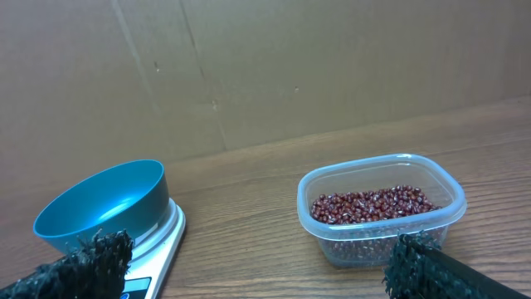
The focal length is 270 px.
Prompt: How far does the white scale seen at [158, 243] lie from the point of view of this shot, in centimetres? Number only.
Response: 35.7

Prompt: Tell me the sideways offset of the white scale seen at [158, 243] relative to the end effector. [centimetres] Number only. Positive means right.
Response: -14.1

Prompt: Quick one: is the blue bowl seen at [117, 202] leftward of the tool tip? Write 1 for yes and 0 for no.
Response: 1

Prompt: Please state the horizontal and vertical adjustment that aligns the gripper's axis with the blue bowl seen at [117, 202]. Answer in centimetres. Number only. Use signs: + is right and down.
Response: (-23.8, 18.9)

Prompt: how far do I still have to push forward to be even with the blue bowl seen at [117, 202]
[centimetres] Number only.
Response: 28.5

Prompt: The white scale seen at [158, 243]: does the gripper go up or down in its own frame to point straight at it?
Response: down

